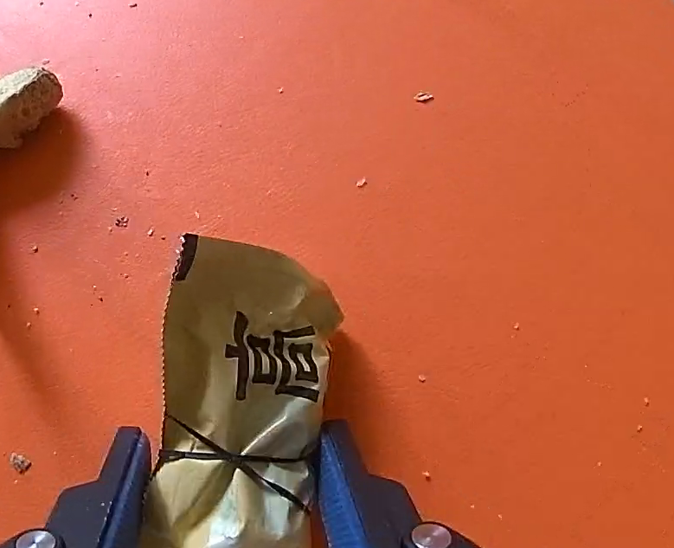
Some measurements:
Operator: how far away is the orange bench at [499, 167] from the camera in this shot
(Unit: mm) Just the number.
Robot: 147
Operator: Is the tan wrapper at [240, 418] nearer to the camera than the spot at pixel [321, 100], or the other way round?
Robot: tan wrapper at [240, 418]
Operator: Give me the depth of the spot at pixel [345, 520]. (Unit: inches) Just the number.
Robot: 3.4
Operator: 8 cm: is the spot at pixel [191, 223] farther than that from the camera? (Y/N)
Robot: Y
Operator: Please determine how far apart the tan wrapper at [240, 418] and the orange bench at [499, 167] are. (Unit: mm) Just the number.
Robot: 100
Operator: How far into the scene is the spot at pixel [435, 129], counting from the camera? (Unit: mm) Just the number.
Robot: 149
